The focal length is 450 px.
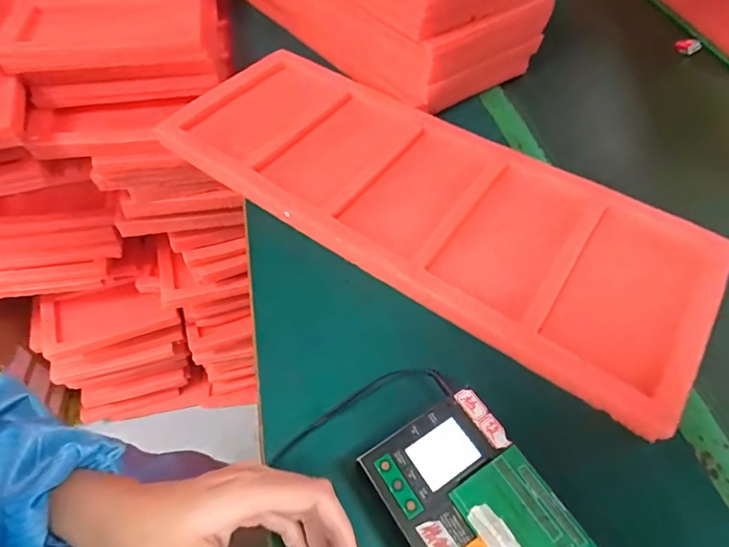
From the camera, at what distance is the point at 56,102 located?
53.3 centimetres

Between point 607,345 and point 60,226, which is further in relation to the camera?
point 60,226

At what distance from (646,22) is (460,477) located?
2.340ft

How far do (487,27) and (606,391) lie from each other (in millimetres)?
407

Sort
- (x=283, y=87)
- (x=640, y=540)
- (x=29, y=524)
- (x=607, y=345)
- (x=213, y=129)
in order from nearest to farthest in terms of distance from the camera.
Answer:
(x=29, y=524), (x=640, y=540), (x=607, y=345), (x=213, y=129), (x=283, y=87)

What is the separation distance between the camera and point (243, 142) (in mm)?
497

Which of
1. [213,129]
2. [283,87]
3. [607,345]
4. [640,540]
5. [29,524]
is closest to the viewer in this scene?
[29,524]

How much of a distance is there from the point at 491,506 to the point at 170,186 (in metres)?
0.507

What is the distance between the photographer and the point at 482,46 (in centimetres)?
52.5

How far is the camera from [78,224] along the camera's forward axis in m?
0.674

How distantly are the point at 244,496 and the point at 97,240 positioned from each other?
0.599 m

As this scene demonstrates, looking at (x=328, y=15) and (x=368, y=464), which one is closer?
(x=368, y=464)

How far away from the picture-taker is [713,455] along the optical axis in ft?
1.099

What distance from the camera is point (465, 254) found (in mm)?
409

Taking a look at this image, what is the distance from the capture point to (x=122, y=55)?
19.36 inches

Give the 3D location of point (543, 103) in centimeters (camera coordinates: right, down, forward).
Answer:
(24.1, -23.0, 61.4)

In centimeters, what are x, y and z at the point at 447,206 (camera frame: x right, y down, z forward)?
(8.0, -6.6, 44.2)

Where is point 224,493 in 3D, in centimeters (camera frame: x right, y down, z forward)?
(-7.6, 11.8, 24.4)

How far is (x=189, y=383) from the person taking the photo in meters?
1.073

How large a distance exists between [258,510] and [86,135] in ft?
1.521

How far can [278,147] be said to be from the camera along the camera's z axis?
48.9 centimetres

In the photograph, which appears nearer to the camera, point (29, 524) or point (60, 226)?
point (29, 524)

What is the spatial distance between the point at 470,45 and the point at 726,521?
0.484 metres
